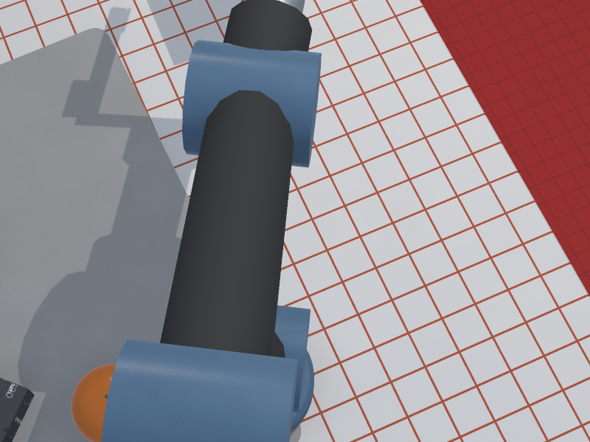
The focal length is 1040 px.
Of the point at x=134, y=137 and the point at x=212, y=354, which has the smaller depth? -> The point at x=212, y=354.
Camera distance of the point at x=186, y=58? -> 1051 millimeters.
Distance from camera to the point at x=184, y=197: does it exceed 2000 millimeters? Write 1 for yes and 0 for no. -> 0
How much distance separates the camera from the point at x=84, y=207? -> 988 millimeters.
